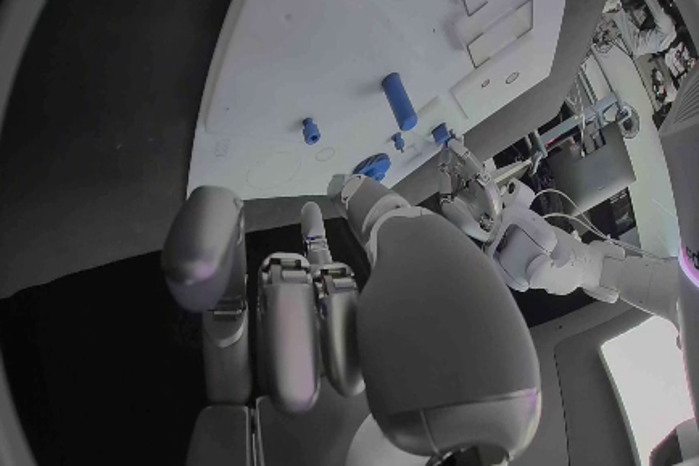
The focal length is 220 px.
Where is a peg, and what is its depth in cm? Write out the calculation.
Pixel: (400, 100)
Edge pixels: (388, 74), (410, 127)
Span in pixels = √((410 − 388)² + (127 − 74)²) = 57 px
Physical span ≈ 4.1 cm
Depth = focal length × physical span ÷ span in pixels = 220 × 4.1 ÷ 57 = 15.8 cm
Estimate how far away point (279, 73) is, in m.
0.111
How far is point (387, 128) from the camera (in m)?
0.247
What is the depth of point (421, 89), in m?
0.203
